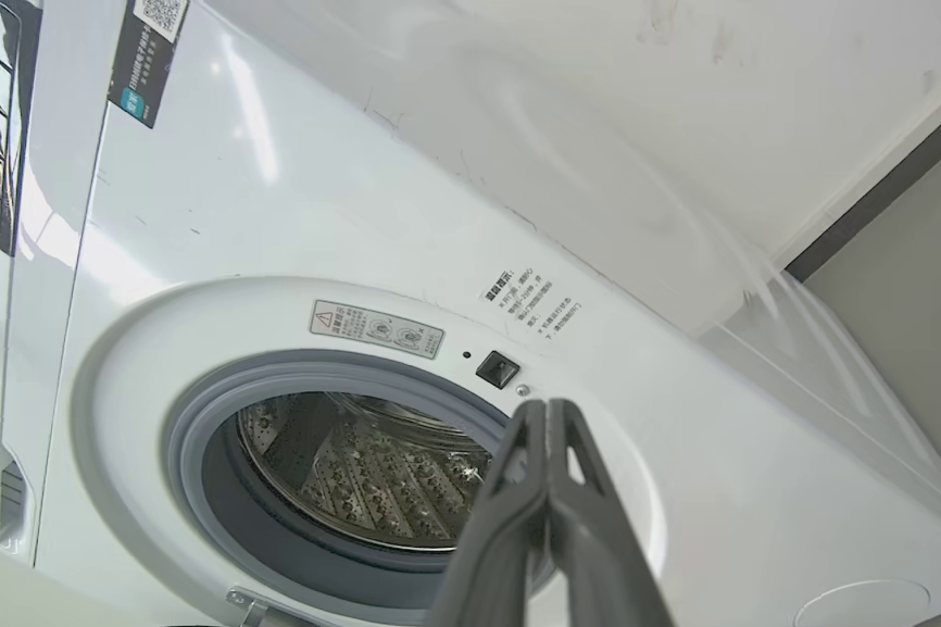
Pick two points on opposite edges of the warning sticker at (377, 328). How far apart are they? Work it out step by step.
True size ≈ 8.2 cm
Opposite edges: (312, 314), (440, 343)
Size in the image = √((440 − 312)² + (343 − 314)²) = 131 px
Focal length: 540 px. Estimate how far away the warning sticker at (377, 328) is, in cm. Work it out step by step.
Depth = focal length × true size ÷ size in the image = 540 × 8.2 ÷ 131 = 33.8 cm
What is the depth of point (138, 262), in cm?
30.3
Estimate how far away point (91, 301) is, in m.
0.323
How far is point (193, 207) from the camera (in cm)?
28.0
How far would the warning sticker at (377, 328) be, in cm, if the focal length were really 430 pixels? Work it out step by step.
Depth = focal length × true size ÷ size in the image = 430 × 8.2 ÷ 131 = 26.9 cm
